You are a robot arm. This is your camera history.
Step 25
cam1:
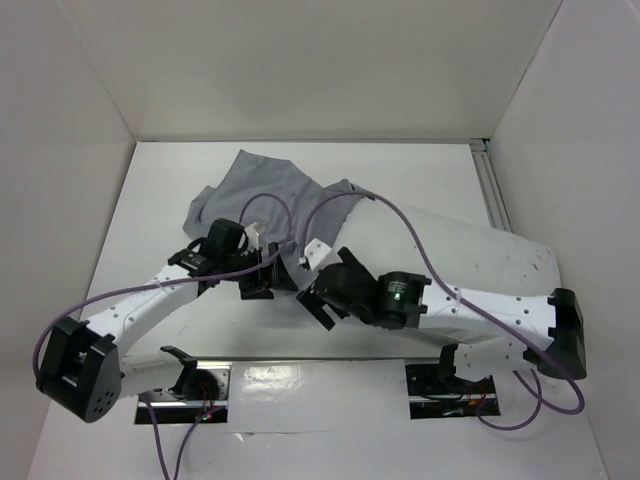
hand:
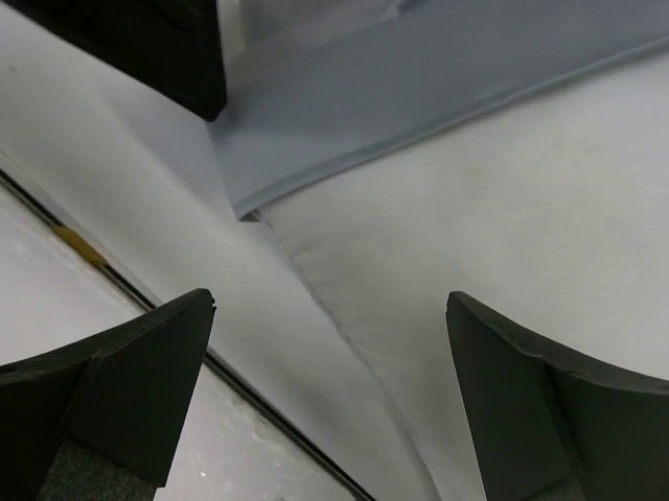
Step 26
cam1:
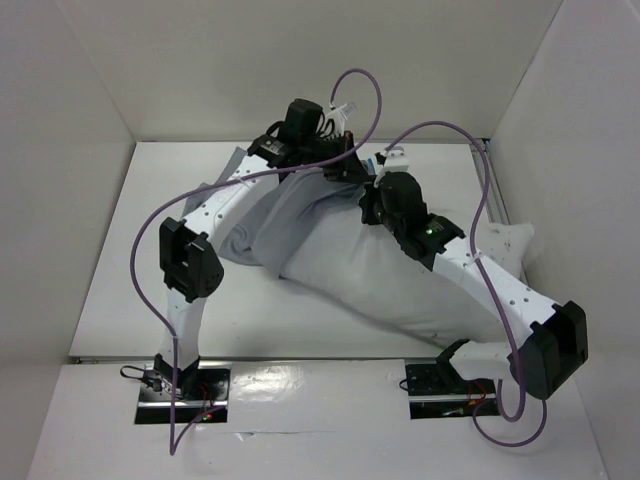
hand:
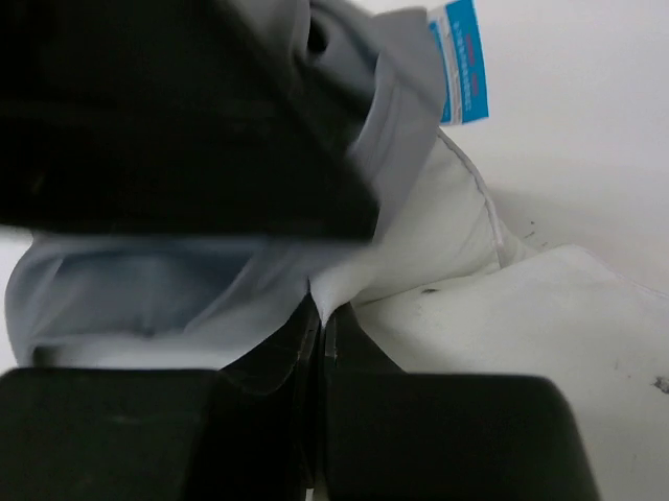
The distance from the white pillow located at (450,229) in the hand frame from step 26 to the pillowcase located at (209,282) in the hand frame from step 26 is 9 cm.
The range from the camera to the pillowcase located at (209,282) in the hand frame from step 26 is 14 cm.
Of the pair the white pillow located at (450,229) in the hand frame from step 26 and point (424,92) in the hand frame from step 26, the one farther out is the white pillow located at (450,229) in the hand frame from step 26.
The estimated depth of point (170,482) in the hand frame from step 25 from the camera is 31 cm.
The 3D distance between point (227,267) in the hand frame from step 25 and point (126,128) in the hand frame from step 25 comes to 12 cm.
